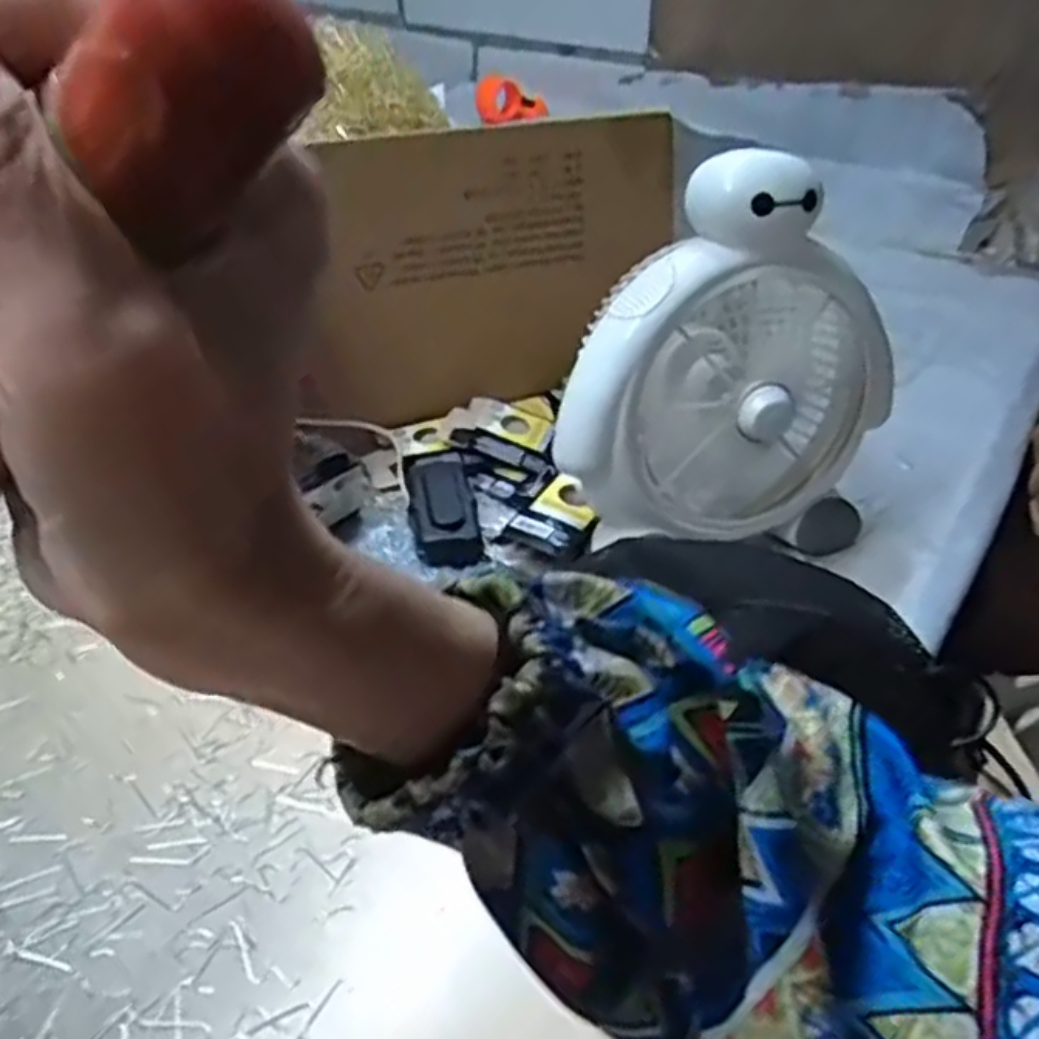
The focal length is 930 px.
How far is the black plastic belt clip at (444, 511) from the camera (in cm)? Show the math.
Endpoints: (431, 455), (453, 568)
Actual size ≈ 9.1 cm
Size in pixels = √((453 − 431)² + (568 − 455)²) = 115 px
Depth = focal length × actual size ÷ size in pixels = 930 × 9.1 ÷ 115 = 73.6 cm
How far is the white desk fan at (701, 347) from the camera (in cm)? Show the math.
Endpoints: (727, 150), (727, 539)
Actual size ≈ 27.6 cm
Size in pixels = 539 − 150 = 389 px
Depth = focal length × actual size ÷ size in pixels = 930 × 27.6 ÷ 389 = 66.0 cm
